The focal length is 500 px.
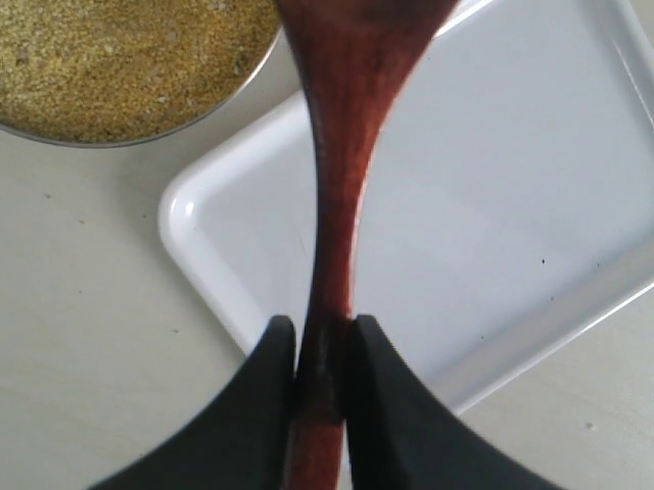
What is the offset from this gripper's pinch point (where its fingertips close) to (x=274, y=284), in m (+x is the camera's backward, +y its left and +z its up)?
(-0.150, 0.027, -0.001)

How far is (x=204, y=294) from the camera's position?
264 mm

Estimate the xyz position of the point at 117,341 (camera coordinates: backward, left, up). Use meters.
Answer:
(-0.267, 0.110, -0.062)

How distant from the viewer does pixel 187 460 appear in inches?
2.47

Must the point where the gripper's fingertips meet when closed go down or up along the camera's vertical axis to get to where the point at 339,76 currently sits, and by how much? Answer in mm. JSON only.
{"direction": "up", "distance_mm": 58}

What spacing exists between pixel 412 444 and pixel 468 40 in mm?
237

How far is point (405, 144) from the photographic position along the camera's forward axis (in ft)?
0.874

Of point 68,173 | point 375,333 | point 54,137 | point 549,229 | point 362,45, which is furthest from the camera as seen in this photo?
point 549,229

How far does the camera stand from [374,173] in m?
0.267

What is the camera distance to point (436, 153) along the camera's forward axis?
269 millimetres

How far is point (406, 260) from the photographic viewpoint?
275mm

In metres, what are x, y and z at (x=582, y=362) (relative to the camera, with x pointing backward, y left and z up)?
(-0.293, -0.148, -0.080)

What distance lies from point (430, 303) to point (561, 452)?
0.404 feet

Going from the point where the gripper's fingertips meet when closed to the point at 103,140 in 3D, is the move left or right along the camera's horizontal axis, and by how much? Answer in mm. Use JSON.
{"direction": "left", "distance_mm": 83}

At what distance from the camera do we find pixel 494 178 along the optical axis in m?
0.274

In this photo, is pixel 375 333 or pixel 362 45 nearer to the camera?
pixel 362 45

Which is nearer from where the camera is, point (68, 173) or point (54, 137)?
point (54, 137)

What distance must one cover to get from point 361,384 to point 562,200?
0.224 metres

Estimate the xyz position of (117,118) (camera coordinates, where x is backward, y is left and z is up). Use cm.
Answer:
(-19.0, 7.8, 3.9)

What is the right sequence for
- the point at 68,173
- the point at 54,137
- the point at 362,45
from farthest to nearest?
the point at 68,173 → the point at 54,137 → the point at 362,45

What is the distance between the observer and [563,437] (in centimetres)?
29.9

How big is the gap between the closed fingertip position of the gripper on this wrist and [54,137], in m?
0.138

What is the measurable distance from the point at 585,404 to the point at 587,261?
0.085 metres

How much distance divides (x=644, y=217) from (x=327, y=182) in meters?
0.262

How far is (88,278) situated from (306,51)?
0.217m

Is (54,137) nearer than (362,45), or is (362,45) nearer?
(362,45)

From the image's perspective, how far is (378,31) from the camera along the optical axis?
3.46 inches
